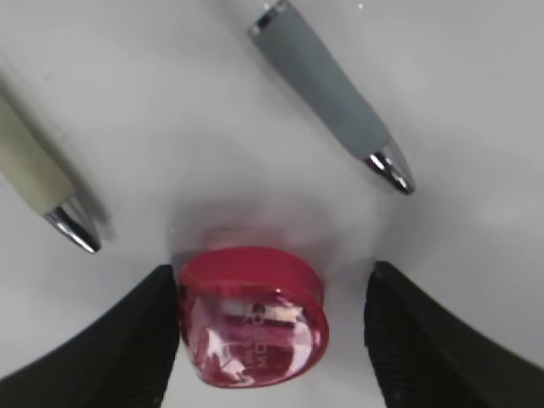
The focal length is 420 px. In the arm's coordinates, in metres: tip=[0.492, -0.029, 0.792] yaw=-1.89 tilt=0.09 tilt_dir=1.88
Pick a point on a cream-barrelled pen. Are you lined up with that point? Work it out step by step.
Cream-barrelled pen: pixel (31, 170)
Where the gripper would land: (269, 275)
Offset right in the picture ≈ -0.059 m
Offset up in the picture ≈ 0.033 m
Picture right, in the arm's axes = (cos(yaw), sin(yaw)) = (cos(-1.89), sin(-1.89)) = (-0.314, -0.949)
Picture up, in the arm's axes = (-sin(yaw), cos(yaw)) = (0.949, -0.314)
Move = offset right × picture right + offset up × picture up = -0.059 × (-0.314, -0.949) + 0.033 × (0.949, -0.314) = (0.050, 0.046) m
Target = tip + move = (0.492, -0.029) + (0.050, 0.046) = (0.542, 0.017) m
Length of the move = √(0.050² + 0.046²) = 0.068 m
Lined up (within 0.02 m)? 0.068 ≥ 0.02, so no
